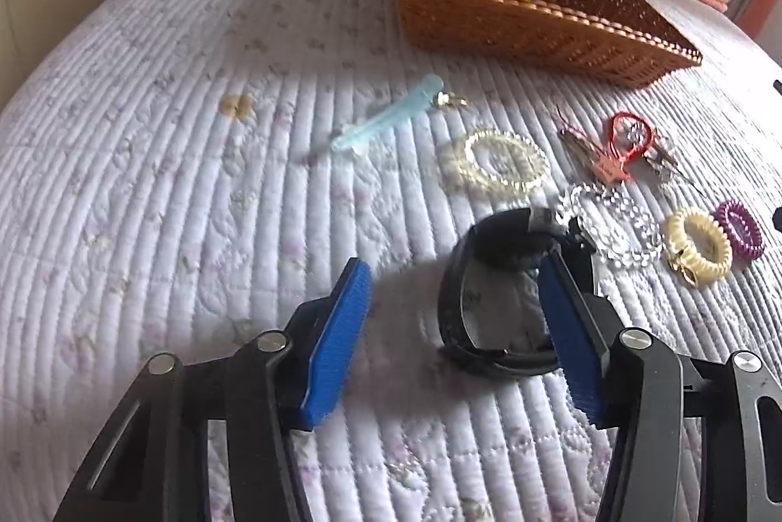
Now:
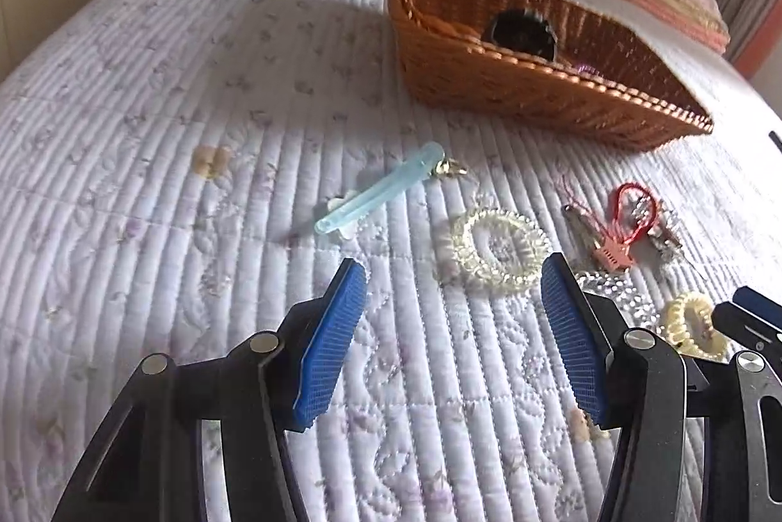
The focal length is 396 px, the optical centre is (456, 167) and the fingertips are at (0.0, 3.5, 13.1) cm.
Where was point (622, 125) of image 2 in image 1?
[613, 61]
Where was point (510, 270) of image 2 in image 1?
[509, 179]
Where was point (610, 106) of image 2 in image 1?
[597, 41]
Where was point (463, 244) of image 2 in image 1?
[465, 160]
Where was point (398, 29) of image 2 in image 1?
out of view
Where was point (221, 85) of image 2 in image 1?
[240, 48]
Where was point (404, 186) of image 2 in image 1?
[409, 113]
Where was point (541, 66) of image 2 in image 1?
[525, 3]
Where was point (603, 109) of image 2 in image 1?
[592, 44]
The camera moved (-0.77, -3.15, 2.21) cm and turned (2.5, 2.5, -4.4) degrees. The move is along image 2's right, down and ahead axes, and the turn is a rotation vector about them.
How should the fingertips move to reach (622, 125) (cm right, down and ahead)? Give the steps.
In image 1: (613, 61)
Lens distortion: too large to triangulate
Estimated depth ≈ 28.3 cm
Right of the camera ≈ 12.7 cm
Down from the camera ≈ -3.2 cm
Offset = (right, down, depth) − fingertips = (12.7, -3.2, 28.3) − (0.0, 3.5, 13.1) = (12.7, -6.7, 15.2) cm
If I closed now, would that point be between the fingertips? no
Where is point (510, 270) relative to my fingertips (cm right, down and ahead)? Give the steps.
In image 1: (509, 179)
Lens distortion: small
Without the rotation = (509, 179) rotated by (-2.5, -2.5, 4.4) degrees = (490, 200)
Shift in y = 200 − 270 = -70 px
Pixels from centre = 200 − 167 = 33 px
Depth = (focal length × move down − pixels from centre × move ahead) / shift = (396 × (-3.15) − 33 × 2.21) / (-70) = (-1247.4 − 72.93) / (-70) = -1320.33 / (-70) = 18.9 cm
Right of the camera ≈ 2.7 cm
Down from the camera ≈ 5.1 cm
Offset = (right, down, depth) − fingertips = (2.7, 5.1, 18.9) − (0.0, 3.5, 13.1) = (2.7, 1.6, 5.8) cm
If I closed now, would that point be between the fingertips? no
